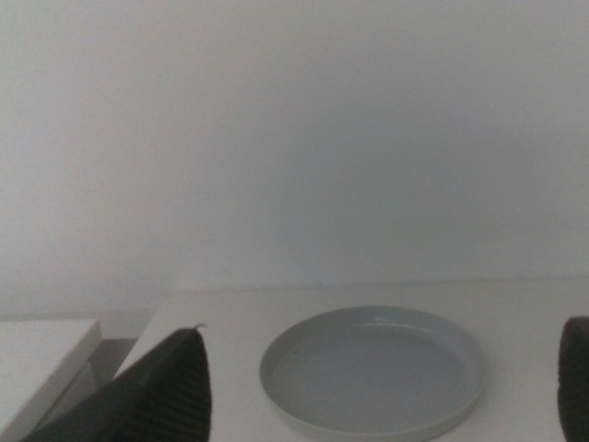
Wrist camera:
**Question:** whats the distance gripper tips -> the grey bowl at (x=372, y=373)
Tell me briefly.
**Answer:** 37.6 cm in a straight line.

